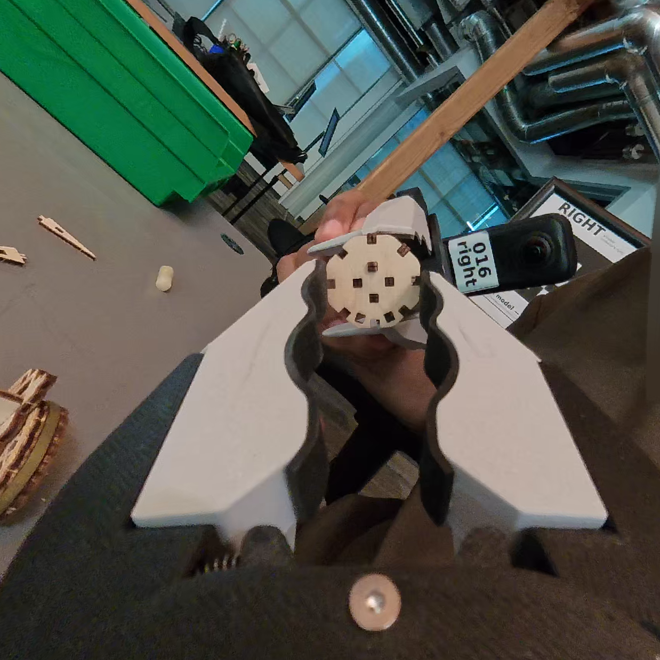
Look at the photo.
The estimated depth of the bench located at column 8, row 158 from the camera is 295 mm.
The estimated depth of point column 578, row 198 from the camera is 746 mm.
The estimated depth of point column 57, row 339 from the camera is 215 mm.
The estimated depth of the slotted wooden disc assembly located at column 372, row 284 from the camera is 145 mm.
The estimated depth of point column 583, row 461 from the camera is 67 mm.
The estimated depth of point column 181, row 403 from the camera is 86 mm.
